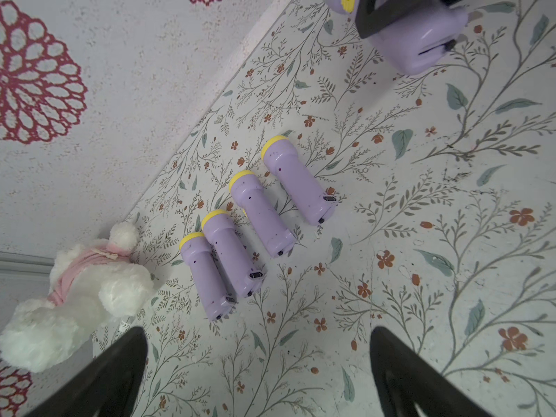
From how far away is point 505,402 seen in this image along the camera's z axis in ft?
0.582

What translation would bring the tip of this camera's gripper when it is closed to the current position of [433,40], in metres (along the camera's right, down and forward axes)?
(0.098, -0.143, 0.048)

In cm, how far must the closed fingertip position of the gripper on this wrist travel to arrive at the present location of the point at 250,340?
22.7

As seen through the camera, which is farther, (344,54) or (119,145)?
(119,145)

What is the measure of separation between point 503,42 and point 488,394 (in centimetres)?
28.5

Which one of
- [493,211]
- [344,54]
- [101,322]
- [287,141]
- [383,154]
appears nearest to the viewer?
[493,211]

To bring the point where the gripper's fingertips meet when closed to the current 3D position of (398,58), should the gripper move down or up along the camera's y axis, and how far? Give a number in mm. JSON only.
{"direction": "up", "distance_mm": 137}

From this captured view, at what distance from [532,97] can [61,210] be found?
775 mm

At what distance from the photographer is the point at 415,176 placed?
0.806 feet

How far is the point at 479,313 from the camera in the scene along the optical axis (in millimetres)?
196

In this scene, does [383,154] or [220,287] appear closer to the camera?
[383,154]

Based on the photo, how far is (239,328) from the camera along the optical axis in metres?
0.308

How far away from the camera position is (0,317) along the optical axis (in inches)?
17.49

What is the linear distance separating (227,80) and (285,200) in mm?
317

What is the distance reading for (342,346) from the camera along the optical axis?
0.785 feet

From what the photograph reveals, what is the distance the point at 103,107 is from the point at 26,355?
1.253ft

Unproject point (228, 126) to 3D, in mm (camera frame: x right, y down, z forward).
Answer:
(-96, -145, 433)

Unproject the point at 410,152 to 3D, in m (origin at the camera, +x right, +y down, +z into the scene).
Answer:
(0.137, -0.055, 0.253)

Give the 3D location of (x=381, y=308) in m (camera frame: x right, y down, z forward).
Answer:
(0.097, 0.089, 0.231)

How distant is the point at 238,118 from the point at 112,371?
0.408 m

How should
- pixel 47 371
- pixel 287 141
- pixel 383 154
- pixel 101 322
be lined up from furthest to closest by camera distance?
pixel 47 371 → pixel 101 322 → pixel 287 141 → pixel 383 154

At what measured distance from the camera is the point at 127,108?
44.0 cm

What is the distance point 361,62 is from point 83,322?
514 millimetres

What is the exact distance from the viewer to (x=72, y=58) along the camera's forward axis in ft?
1.167

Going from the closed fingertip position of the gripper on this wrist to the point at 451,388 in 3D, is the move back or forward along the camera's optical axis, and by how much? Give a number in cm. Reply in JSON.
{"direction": "back", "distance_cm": 2.9}

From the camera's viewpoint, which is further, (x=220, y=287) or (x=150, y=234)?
(x=150, y=234)

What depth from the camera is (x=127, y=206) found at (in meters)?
0.579
